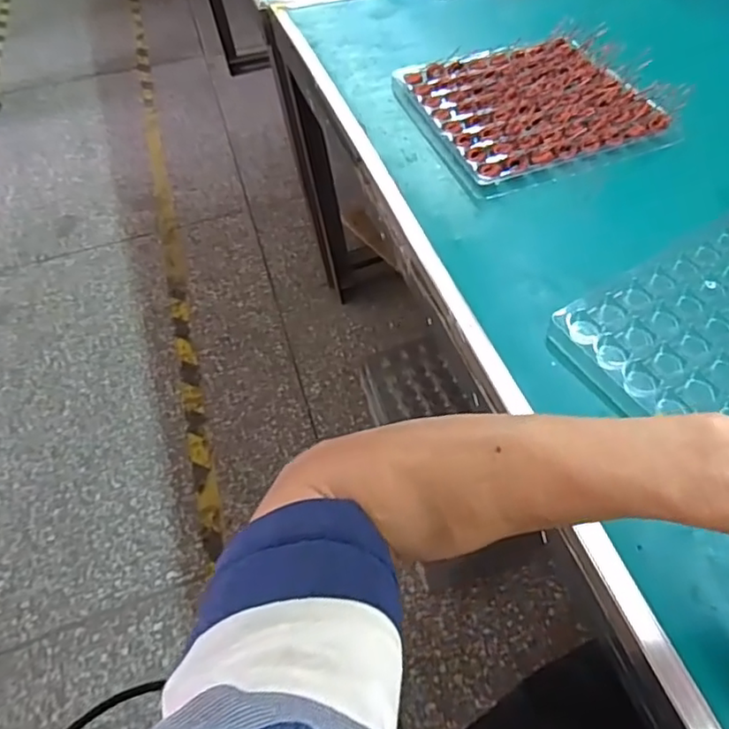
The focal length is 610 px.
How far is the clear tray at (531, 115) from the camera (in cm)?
80.5
